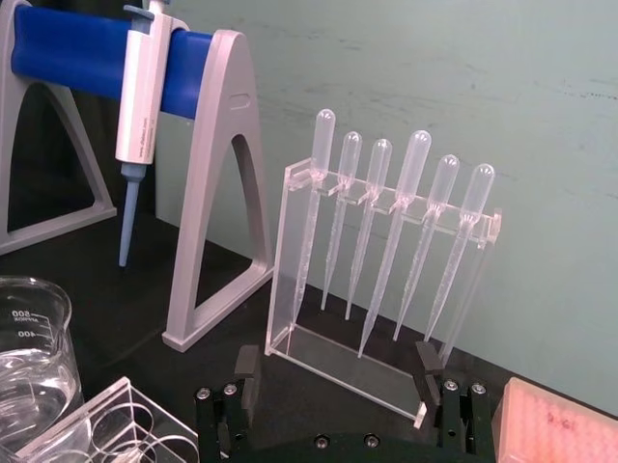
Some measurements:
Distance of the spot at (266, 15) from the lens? 69.6 cm
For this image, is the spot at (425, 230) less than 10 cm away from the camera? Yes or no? No
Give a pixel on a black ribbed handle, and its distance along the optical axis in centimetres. Black ribbed handle not visible
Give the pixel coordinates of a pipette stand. (348, 362)
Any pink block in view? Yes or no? Yes
